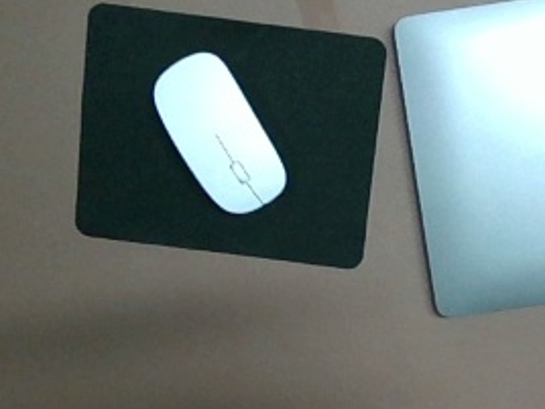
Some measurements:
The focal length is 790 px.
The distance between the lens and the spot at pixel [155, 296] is 59.5 cm.
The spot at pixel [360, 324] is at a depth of 56.8 cm.
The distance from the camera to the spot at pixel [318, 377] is 57.8 cm.
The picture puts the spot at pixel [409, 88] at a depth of 53.9 cm.
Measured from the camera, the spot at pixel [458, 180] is 53.9 cm away.
